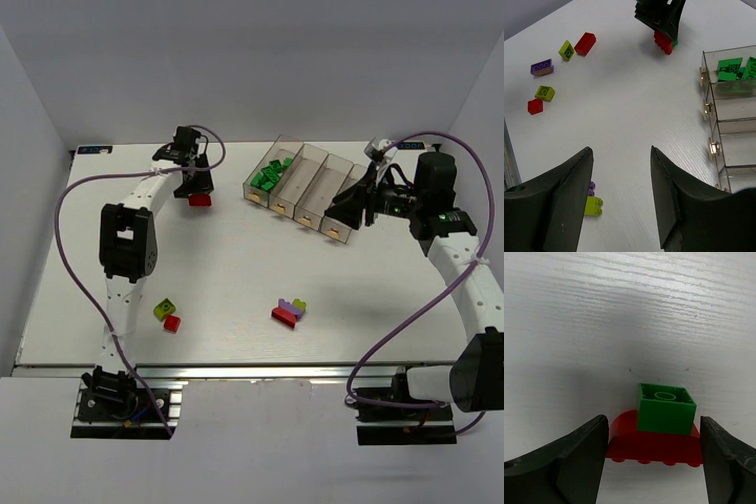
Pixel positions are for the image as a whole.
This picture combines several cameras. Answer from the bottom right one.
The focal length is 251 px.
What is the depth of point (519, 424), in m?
0.164
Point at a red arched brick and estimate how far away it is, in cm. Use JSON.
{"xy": [655, 446], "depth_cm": 14.2}
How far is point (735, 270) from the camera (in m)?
0.150
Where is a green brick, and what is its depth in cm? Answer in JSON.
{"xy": [665, 407], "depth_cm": 13.3}
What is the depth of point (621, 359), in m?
0.159
